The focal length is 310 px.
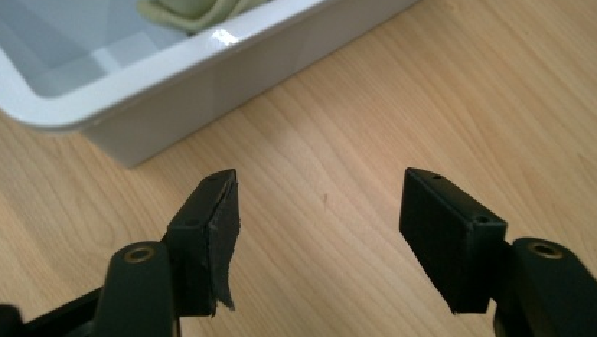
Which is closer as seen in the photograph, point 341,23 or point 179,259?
point 179,259

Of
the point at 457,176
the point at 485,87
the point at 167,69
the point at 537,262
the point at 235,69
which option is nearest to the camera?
the point at 537,262

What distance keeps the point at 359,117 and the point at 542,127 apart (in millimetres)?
155

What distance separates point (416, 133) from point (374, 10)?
84 mm

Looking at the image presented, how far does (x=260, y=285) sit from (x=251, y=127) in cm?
9.0

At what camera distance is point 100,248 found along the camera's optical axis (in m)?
0.152

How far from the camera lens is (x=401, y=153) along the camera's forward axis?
0.208m

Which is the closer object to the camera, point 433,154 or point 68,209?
point 68,209

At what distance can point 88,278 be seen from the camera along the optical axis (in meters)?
0.147

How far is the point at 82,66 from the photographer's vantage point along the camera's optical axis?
17.3 centimetres

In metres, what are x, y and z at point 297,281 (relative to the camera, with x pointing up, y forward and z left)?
(-0.061, 0.169, 0.000)

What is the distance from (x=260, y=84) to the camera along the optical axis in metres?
0.180

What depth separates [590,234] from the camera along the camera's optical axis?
8.87 inches

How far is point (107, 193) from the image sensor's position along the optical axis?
160mm

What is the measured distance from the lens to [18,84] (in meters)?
0.088

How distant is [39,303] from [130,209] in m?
0.054

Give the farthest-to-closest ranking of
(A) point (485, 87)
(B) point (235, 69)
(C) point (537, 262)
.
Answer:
(A) point (485, 87) → (B) point (235, 69) → (C) point (537, 262)

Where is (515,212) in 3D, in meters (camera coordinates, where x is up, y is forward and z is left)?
(-0.030, 0.216, -0.149)

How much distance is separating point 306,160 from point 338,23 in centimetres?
8.0

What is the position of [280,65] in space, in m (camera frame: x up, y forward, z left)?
(0.058, 0.175, 0.010)

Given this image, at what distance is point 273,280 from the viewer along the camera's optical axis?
16.7 centimetres

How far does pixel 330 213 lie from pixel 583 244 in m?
0.187

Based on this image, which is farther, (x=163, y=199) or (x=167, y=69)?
(x=163, y=199)
